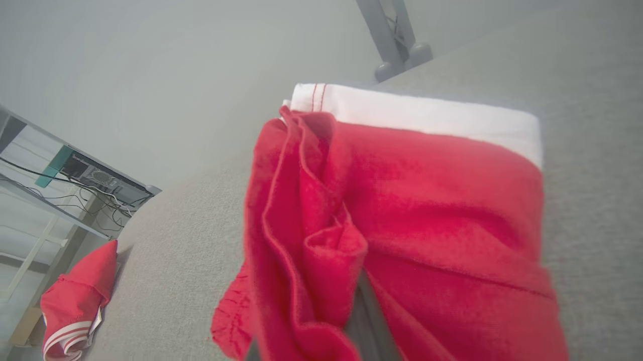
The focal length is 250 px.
**Question:** Distance of the spot at pixel (221, 213) from the lens in inches? Digits only.
**Answer:** 12.0

**Question:** Depth of the spot at pixel (569, 330) from the viewer in inches? Digits only.
**Answer:** 3.9

**Question:** Looking at this photo, would you say the spot at pixel (67, 282) is nearer to the camera than the spot at pixel (70, 252)? Yes or no?
**Answer:** yes

**Question:** Say the depth of the spot at pixel (86, 142). In inches, please. Digits only.
**Answer:** 29.5

**Question:** Along the viewing direction, how far away is the spot at pixel (368, 45) in inches? Digits only.
**Answer:** 18.1

**Question:** I'd like the distance from the camera to the spot at pixel (206, 313). In inches, please. Digits only.
**Answer:** 8.4

